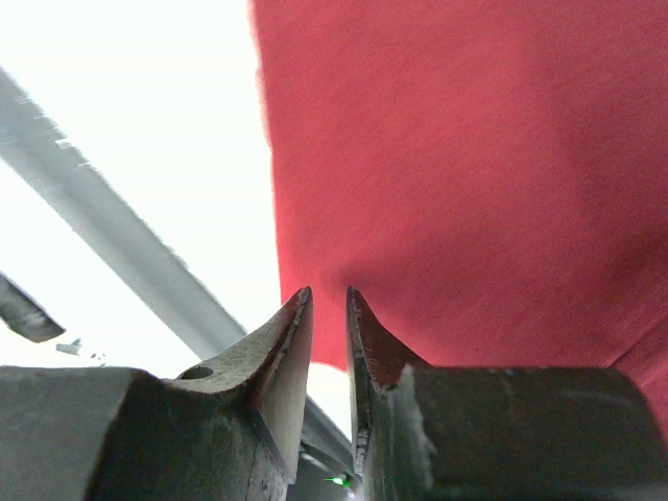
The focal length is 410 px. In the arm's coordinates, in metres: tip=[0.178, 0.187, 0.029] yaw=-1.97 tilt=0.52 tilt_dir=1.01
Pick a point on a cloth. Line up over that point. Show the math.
Cloth: pixel (470, 148)
Where the gripper would land: (357, 258)
Gap right in the image ≈ 0.030 m
Gap up in the image ≈ 0.052 m
Image right, in the arm's axes = (cos(yaw), sin(yaw)) = (cos(-1.97), sin(-1.97)) = (-0.389, -0.921)
Image up, in the arm's axes = (-sin(yaw), cos(yaw)) = (0.921, -0.389)
Move = gap right · image right + gap up · image up = 0.030 · (-0.389, -0.921) + 0.052 · (0.921, -0.389) = (0.036, -0.048) m
Target = tip + move = (0.178, 0.187) + (0.036, -0.048) = (0.214, 0.139) m
Length of the move = √(0.036² + (-0.048)²) = 0.060 m
Lined up before the move (within 0.02 m)? 0.060 ≥ 0.02, so no
